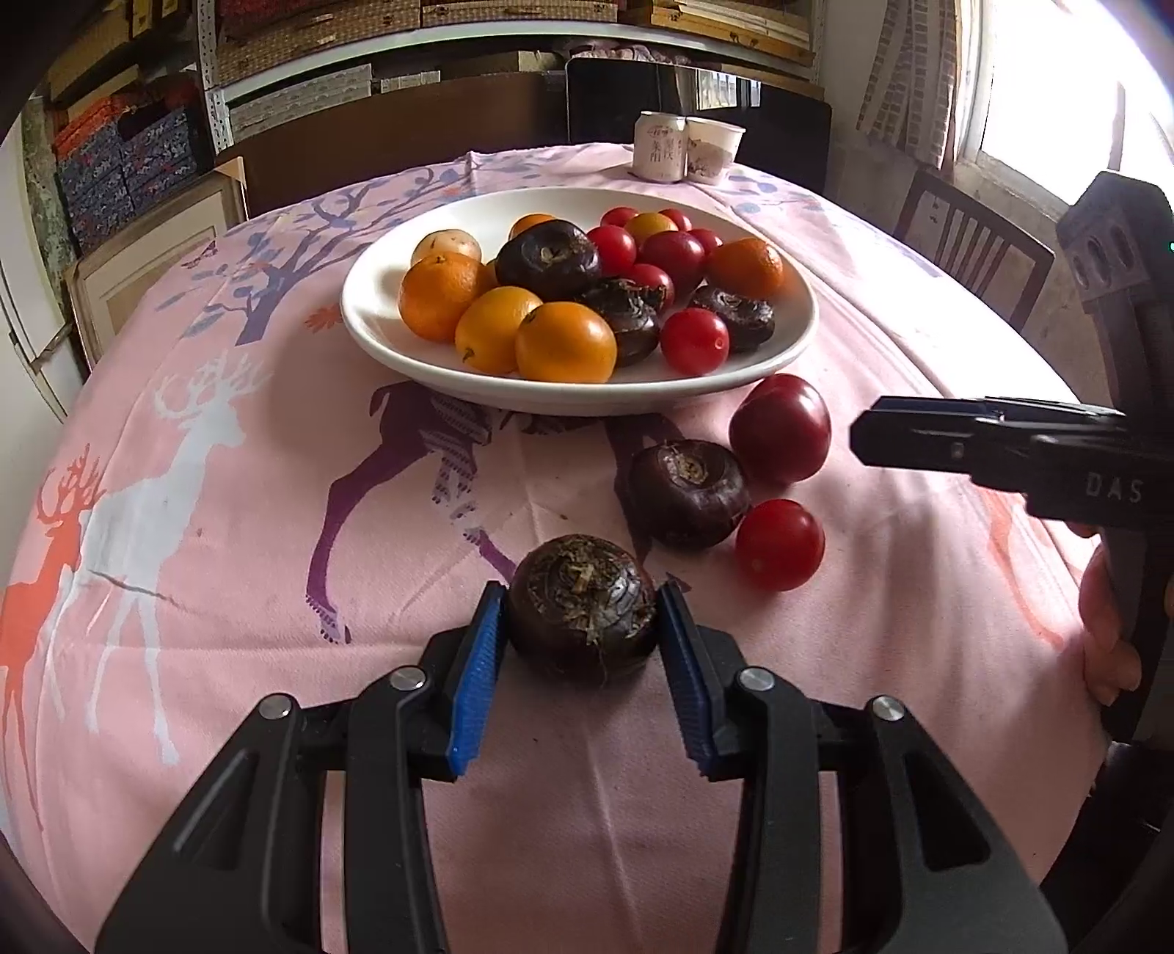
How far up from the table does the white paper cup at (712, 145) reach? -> 76 mm
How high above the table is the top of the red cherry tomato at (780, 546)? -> 24 mm
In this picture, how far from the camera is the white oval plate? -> 203 mm
